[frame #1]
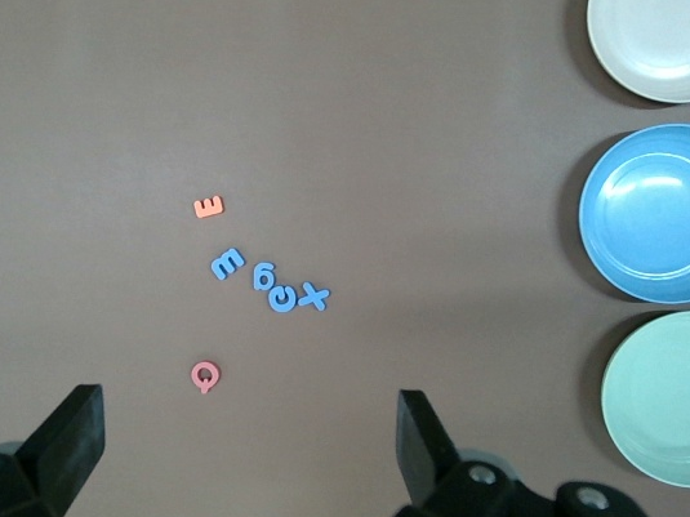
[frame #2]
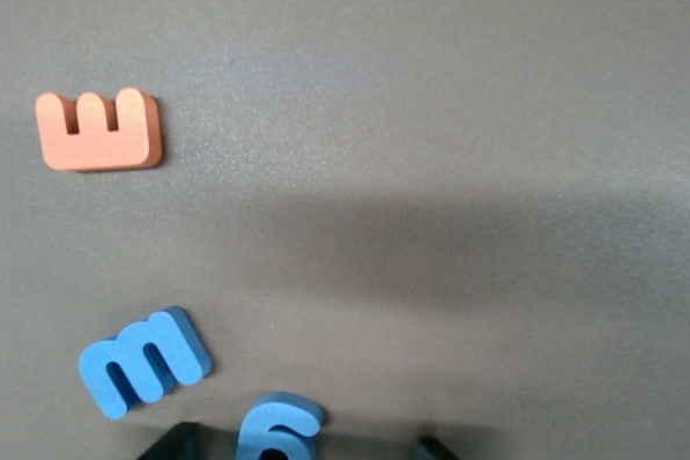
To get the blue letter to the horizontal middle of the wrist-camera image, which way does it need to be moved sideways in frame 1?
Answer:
Right.
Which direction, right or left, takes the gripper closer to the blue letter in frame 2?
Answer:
Left.
